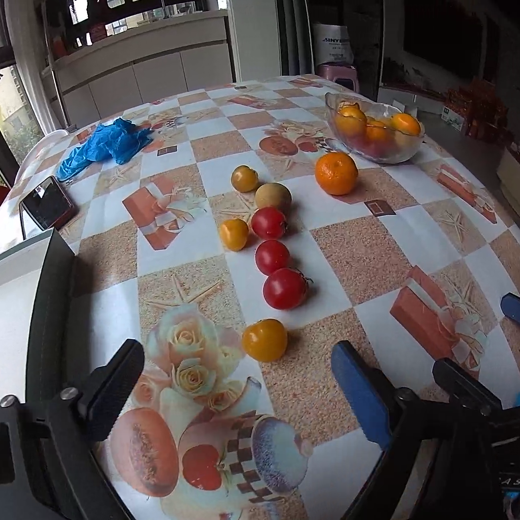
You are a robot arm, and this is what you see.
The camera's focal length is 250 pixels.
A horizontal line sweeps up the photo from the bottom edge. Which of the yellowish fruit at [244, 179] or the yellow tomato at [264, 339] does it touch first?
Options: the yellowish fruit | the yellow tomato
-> the yellow tomato
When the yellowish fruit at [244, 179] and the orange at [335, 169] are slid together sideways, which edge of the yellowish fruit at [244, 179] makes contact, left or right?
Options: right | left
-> right
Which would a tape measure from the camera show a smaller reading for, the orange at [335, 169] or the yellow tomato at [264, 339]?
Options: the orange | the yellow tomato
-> the yellow tomato
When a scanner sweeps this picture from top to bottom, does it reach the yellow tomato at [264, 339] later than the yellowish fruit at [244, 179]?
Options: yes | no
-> yes
